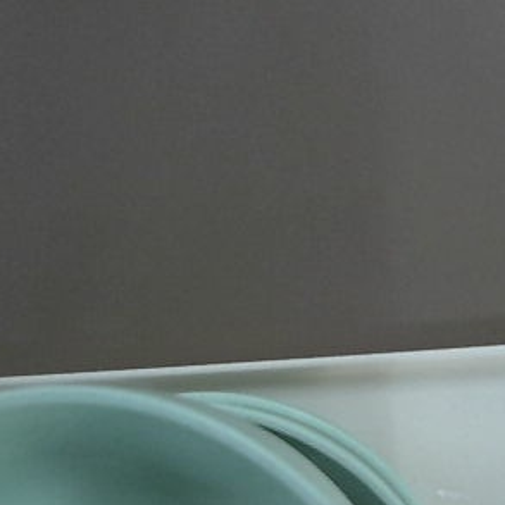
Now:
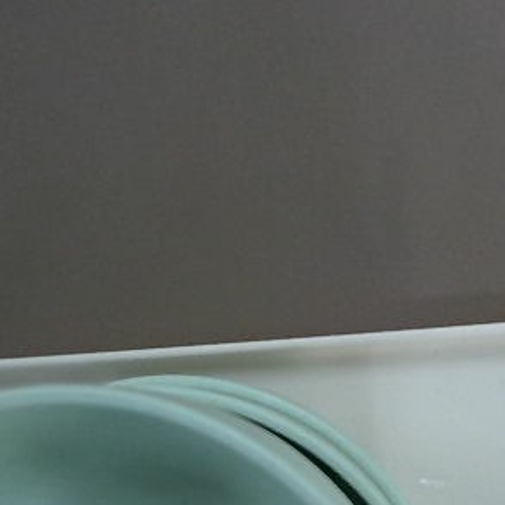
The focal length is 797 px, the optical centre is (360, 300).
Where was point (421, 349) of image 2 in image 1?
[436, 368]
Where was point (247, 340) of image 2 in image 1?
[270, 359]
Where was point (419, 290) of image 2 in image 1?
[434, 312]
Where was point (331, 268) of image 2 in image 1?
[350, 290]
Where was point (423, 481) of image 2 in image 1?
[438, 494]
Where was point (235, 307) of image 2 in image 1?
[259, 328]
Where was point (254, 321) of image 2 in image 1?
[277, 341]
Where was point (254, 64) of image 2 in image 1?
[277, 97]
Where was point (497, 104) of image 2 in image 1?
out of view
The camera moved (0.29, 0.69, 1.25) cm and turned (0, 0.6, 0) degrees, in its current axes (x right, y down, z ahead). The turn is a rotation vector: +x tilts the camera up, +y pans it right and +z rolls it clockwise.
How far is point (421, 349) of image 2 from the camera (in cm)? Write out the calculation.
Same point in image 1: (436, 368)
Lens distortion: small
Without the rotation = (436, 368) rotated by (0, -0.6, 0) degrees = (428, 368)
Disparity in y = 368 − 349 = 19 px
Pixels from centre = 368 − 300 = 68 px
Depth = (focal length × move down − pixels from centre × move ahead) ÷ disparity = (797 × 0.69 − 68 × 1.25) ÷ 19 = (549.93 − 85) ÷ 19 = 464.93 ÷ 19 = 24.5 cm
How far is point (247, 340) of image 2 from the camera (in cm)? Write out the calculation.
Same point in image 1: (270, 359)
Lens distortion: small
Without the rotation = (270, 359) rotated by (0, -0.6, 0) degrees = (262, 359)
Disparity in y = 359 − 340 = 19 px
Pixels from centre = 359 − 300 = 59 px
Depth = (focal length × move down − pixels from centre × move ahead) ÷ disparity = (797 × 0.69 − 59 × 1.25) ÷ 19 = (549.93 − 73.75) ÷ 19 = 476.18 ÷ 19 = 25.1 cm
